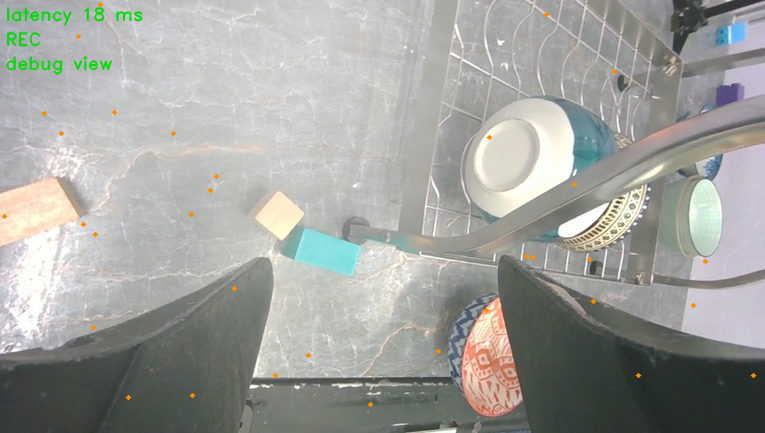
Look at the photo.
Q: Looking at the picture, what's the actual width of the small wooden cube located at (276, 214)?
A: ~1.2 in
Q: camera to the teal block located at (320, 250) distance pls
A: ~11.2 in
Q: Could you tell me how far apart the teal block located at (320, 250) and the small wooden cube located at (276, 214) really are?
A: ~1.6 in
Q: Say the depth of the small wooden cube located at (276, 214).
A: ~10.4 in
